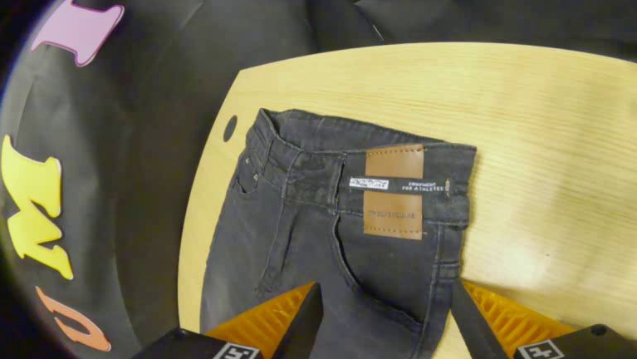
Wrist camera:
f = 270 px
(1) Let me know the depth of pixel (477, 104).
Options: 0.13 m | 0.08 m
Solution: 0.13 m
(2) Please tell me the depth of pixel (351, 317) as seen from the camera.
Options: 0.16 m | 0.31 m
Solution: 0.16 m
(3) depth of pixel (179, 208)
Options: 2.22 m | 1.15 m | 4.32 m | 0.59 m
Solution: 0.59 m
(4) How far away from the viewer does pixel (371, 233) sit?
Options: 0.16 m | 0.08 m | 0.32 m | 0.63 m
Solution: 0.16 m
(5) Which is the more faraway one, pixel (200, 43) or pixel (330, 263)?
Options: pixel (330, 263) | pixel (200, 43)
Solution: pixel (200, 43)
